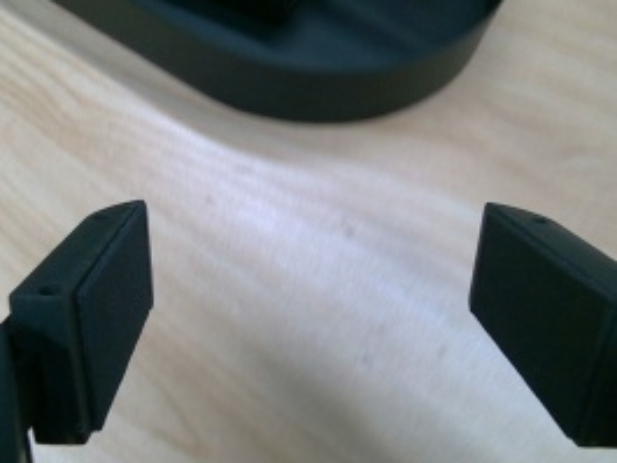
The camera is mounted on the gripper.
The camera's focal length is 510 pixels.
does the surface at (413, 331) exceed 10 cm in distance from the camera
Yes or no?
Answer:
yes
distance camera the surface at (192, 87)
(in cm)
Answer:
18.4 cm
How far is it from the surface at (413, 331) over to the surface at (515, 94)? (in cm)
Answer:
10.6 cm
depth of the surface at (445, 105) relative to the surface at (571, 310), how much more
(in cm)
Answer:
11.6 cm
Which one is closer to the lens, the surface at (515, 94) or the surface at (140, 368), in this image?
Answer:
the surface at (140, 368)
